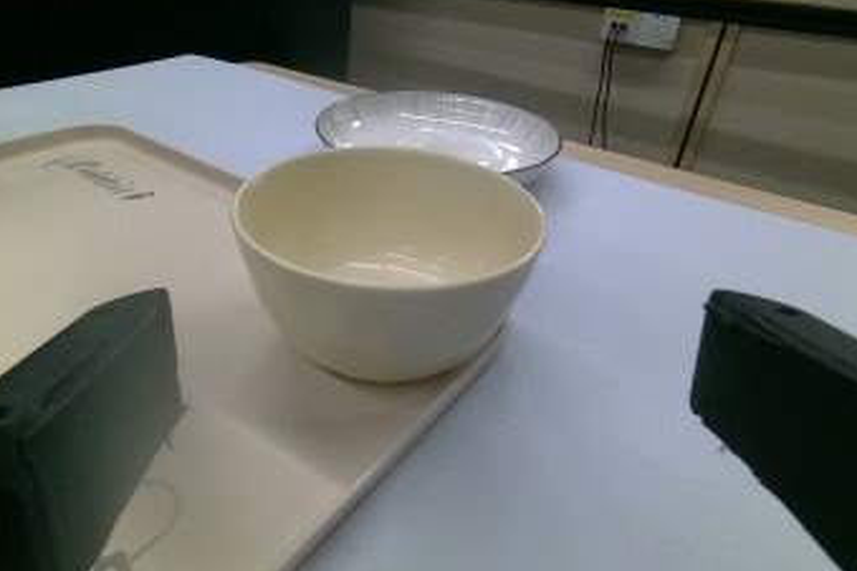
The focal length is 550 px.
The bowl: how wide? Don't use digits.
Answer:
Ten centimetres
